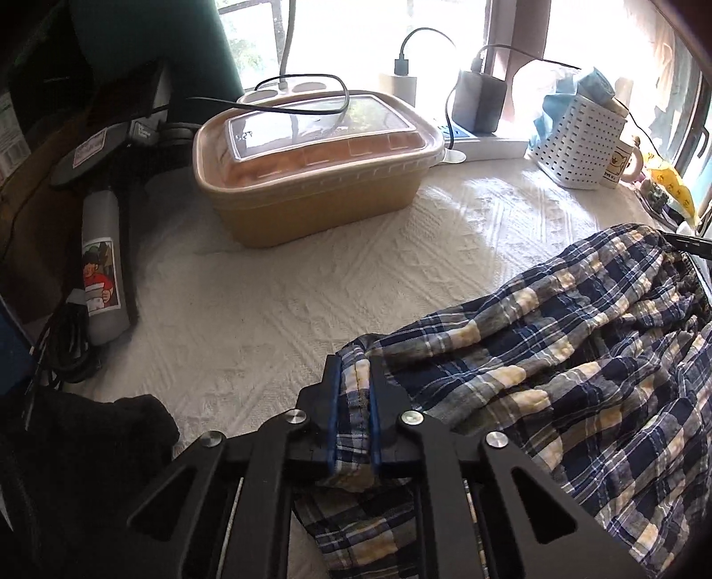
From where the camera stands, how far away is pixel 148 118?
169 mm

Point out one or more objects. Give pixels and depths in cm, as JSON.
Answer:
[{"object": "white textured cloth", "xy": [276, 285], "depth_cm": 19.3}, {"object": "tan lidded container", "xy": [312, 178], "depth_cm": 16.3}, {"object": "pants", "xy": [556, 356], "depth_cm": 13.0}]

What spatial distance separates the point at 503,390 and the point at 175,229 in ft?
1.019

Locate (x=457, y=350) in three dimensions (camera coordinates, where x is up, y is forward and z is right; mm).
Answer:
(-31, 147, 58)

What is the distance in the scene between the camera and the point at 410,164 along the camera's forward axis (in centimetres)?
18.2

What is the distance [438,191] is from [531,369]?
0.188m

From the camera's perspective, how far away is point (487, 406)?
11.9cm

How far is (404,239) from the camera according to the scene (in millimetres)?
213

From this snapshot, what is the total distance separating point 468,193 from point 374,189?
0.114 m

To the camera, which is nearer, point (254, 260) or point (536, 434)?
point (536, 434)

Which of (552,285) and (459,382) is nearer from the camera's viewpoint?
(459,382)

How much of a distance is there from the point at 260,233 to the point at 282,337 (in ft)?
0.262

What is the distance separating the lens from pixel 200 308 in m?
0.184

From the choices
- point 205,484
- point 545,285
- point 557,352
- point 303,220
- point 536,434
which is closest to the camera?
point 205,484

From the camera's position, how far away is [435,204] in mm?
238

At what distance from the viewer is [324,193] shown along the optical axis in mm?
180

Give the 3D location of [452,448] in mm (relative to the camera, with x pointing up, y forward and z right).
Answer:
(-40, 60, 25)

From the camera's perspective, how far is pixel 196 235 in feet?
0.750
